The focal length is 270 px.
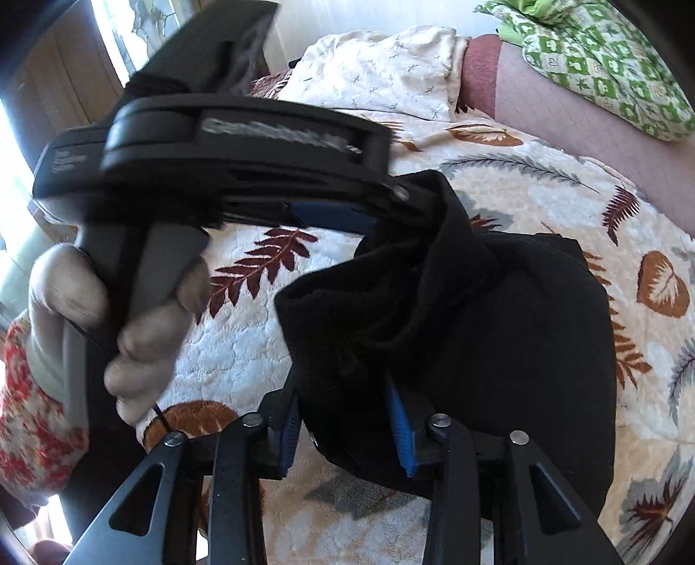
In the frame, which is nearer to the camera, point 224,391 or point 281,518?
point 281,518

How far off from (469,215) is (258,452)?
0.851 feet

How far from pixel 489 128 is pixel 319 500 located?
21.28 inches

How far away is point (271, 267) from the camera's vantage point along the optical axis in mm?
229

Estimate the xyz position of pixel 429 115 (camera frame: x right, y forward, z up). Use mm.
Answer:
(154, 379, 332)

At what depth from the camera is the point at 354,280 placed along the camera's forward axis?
0.126m

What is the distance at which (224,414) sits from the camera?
0.163 metres

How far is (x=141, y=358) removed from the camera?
0.084 metres

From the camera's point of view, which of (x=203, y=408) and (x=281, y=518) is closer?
(x=281, y=518)

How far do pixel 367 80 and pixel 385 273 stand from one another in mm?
489

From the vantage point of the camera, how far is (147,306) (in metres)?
0.082

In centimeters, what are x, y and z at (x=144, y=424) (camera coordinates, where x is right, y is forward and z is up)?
(-17.2, 16.3, -10.8)

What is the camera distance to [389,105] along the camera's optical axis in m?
0.393

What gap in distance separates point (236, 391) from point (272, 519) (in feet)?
0.307

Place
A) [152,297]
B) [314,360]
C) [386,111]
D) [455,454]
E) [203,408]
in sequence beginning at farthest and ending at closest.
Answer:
[386,111], [203,408], [314,360], [152,297], [455,454]

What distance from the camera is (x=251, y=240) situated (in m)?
0.254

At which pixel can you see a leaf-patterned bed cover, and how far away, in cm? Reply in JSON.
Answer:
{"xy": [243, 347], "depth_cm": 19.1}

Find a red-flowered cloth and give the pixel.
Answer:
(30,417)

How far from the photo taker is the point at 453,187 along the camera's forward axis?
0.264 metres
